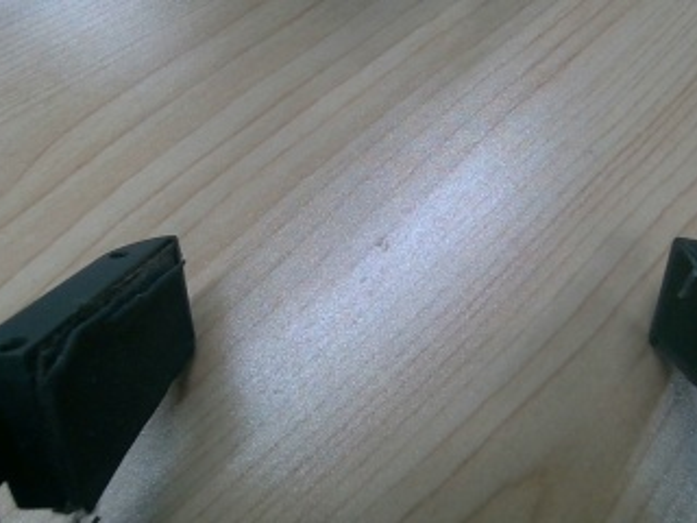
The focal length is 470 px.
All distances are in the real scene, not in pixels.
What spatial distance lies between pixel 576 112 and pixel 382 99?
49mm

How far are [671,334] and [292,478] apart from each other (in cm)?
7.3

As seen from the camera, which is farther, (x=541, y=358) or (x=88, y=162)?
(x=88, y=162)

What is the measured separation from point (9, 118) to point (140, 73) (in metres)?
0.033

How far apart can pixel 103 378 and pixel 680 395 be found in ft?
0.332

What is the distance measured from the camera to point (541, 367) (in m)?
0.092

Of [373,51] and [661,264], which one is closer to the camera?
[661,264]

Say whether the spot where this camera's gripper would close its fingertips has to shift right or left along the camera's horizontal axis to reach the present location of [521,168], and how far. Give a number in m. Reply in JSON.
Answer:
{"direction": "right", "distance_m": 0.021}

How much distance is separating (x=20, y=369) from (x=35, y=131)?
0.303 feet

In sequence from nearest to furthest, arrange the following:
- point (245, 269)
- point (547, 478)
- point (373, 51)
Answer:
point (547, 478)
point (245, 269)
point (373, 51)

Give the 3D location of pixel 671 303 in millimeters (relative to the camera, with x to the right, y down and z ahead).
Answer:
(56, 7, 77)

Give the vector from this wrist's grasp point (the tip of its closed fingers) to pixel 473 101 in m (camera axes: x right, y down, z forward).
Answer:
(0.012, -0.043, 0.008)

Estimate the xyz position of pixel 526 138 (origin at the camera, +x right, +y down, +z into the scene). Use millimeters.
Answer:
(44, -30, 113)

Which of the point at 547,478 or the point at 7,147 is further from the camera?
the point at 7,147

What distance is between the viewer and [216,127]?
0.120m

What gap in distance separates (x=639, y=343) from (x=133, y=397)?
9.3cm

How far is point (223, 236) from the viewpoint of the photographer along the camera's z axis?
0.108 m

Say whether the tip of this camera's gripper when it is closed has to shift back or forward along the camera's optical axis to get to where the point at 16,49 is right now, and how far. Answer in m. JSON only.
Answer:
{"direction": "forward", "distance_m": 0.024}

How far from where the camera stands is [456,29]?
0.128m

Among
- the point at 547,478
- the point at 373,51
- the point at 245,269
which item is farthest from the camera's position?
the point at 373,51

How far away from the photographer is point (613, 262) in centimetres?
9.9

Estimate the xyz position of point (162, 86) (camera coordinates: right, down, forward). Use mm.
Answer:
(-47, -45, 126)

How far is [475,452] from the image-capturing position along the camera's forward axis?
0.287ft

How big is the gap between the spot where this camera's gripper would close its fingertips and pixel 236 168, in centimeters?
5.3

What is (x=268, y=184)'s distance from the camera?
11.3cm

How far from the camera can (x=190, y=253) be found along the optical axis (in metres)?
0.107

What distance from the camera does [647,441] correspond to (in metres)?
0.085
